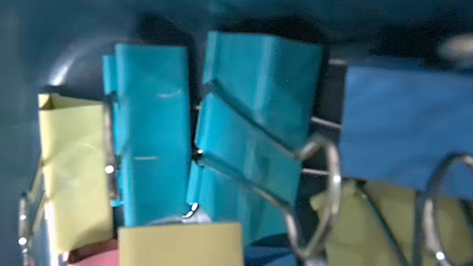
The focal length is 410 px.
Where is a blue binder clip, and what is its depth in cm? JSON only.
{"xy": [147, 83], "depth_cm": 12.3}
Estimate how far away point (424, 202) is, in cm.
8.6
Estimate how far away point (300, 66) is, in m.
0.106
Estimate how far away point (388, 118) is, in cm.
8.6
